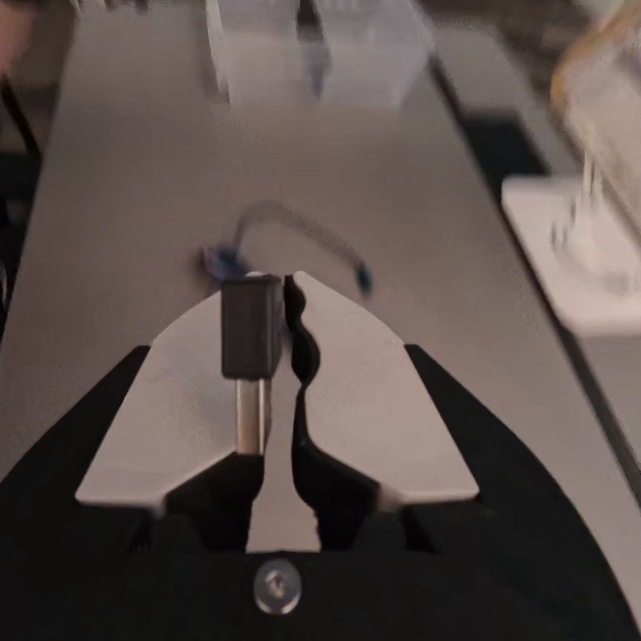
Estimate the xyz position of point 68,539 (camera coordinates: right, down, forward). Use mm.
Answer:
(-37, 31, 57)

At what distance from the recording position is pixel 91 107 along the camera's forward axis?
1.650ft

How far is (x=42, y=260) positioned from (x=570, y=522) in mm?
471

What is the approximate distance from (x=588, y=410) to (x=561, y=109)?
32.9cm

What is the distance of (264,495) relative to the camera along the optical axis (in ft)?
1.147

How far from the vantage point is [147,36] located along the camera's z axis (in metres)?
0.594

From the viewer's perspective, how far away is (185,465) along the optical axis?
68 millimetres

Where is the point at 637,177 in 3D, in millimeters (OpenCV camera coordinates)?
(294, -135, 408)

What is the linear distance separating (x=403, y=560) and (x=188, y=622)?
1.07 inches

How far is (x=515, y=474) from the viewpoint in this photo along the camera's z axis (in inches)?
2.82

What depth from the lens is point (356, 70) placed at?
1.860 feet

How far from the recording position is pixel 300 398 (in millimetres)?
82

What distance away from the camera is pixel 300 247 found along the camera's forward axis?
473 millimetres

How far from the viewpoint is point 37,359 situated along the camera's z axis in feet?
1.154

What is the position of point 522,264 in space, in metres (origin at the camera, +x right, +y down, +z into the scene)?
(0.247, -0.072, 0.535)

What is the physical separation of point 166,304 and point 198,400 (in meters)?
0.353
